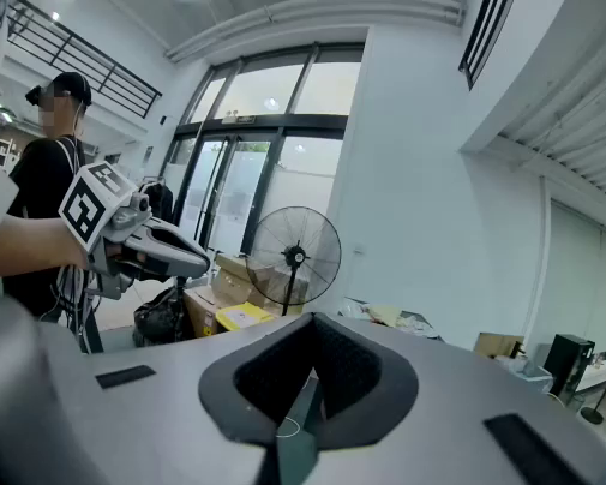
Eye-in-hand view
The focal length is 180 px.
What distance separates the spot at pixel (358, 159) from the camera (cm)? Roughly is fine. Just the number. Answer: 168
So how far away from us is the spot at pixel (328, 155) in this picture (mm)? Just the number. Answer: 2163
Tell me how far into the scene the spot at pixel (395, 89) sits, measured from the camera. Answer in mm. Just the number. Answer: 1560
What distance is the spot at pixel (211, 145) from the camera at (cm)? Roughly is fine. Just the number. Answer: 284
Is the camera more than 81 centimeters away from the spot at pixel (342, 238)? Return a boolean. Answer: True
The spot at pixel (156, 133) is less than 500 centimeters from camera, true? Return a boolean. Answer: True
